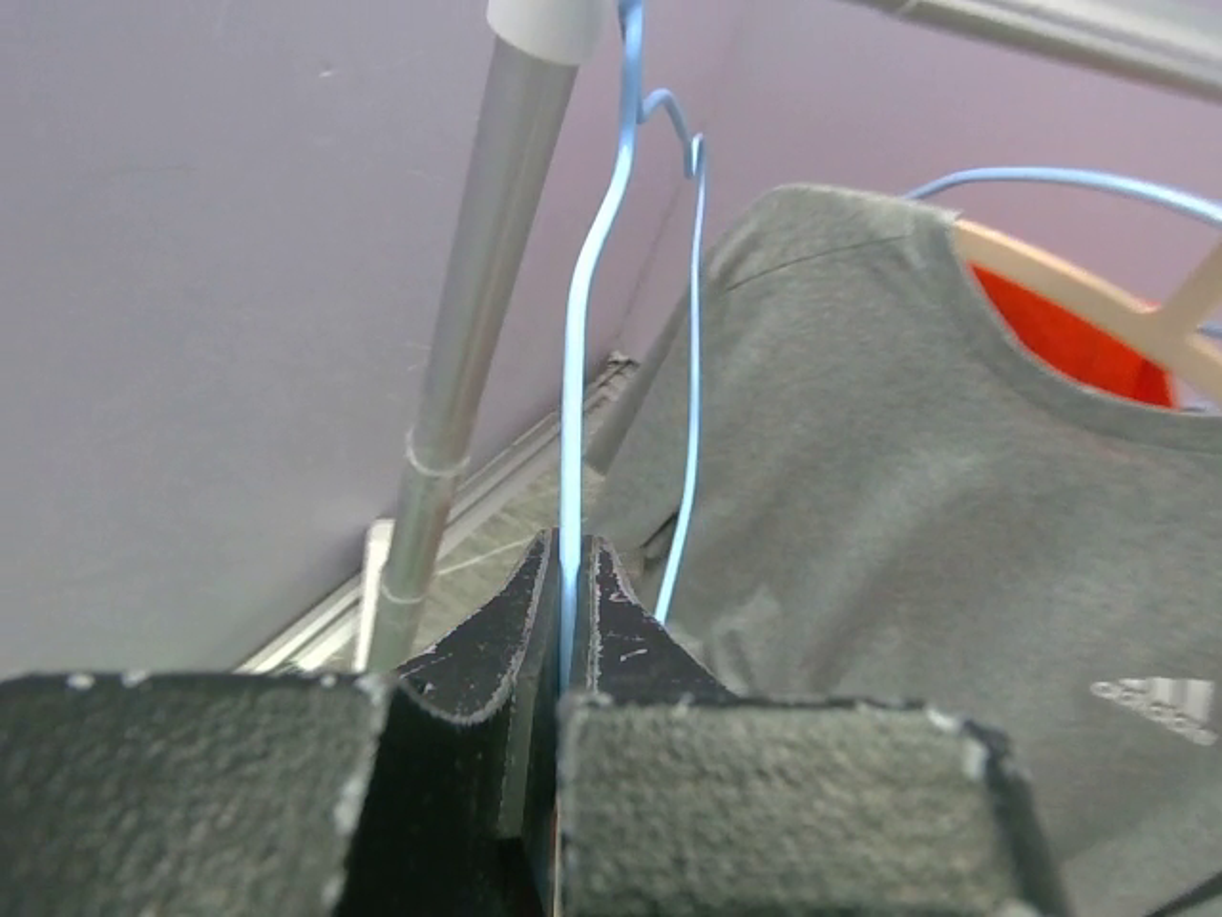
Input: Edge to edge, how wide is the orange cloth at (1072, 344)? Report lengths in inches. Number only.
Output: 1.0
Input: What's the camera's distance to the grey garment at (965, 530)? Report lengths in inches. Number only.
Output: 15.8
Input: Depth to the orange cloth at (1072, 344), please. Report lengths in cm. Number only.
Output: 33.9
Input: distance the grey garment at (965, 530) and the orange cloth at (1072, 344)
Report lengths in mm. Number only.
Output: 112
